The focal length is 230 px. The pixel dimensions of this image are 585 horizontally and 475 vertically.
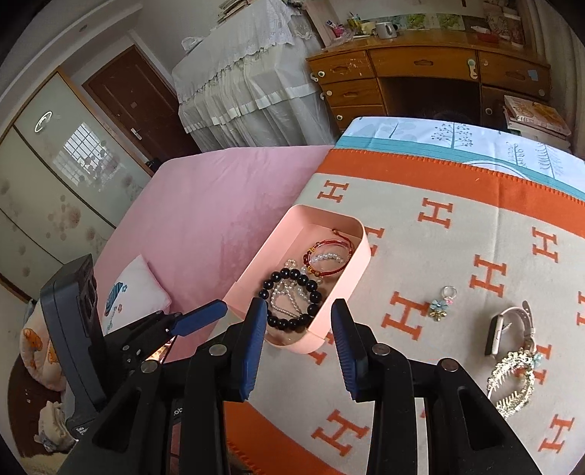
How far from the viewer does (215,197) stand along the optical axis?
867 millimetres

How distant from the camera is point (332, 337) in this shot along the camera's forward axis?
0.258 metres

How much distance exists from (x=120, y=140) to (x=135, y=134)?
0.437 metres

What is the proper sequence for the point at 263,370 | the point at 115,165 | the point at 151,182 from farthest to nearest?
1. the point at 115,165
2. the point at 151,182
3. the point at 263,370

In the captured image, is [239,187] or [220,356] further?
[239,187]

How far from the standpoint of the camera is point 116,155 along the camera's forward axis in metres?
2.069

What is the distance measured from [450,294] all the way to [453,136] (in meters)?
0.321

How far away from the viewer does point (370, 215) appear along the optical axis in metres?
0.335

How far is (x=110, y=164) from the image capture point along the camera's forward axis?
2032 mm

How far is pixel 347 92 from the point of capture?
3.477 ft

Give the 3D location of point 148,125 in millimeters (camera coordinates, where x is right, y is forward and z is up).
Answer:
(-2066, 2604, 1627)

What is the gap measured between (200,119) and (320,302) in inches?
87.56

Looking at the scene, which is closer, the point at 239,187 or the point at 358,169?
the point at 358,169

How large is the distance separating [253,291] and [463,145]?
0.439 metres

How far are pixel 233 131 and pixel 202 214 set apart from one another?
1.201 meters

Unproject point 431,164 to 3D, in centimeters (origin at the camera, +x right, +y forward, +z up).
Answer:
(23.2, 32.9, 12.5)

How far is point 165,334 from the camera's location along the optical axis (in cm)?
18.5

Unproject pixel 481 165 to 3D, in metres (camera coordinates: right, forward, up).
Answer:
(0.314, 0.281, 0.125)

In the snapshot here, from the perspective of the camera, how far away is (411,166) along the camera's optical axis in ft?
1.140

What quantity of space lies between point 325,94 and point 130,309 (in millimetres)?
1366

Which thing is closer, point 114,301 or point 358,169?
point 358,169

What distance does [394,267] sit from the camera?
0.272 meters

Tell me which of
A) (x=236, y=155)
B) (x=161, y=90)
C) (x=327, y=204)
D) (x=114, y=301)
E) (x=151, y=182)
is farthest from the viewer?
(x=161, y=90)
